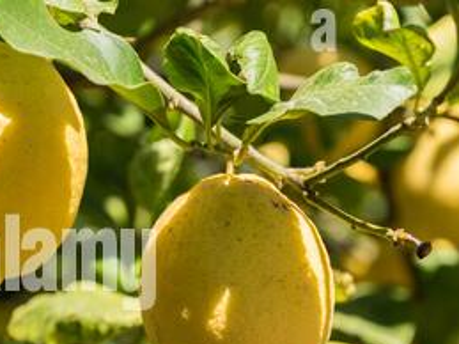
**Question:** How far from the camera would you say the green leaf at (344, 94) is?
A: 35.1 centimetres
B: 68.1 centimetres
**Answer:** B

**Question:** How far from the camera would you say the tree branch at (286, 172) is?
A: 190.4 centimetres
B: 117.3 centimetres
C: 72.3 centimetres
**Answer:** C

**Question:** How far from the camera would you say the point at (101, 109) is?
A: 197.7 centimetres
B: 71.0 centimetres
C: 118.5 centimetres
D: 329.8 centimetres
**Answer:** C

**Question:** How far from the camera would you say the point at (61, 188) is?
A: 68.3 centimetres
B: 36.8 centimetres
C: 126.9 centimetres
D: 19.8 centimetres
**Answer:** A

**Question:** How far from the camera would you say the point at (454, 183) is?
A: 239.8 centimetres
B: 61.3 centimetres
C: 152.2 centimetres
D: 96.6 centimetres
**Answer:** D

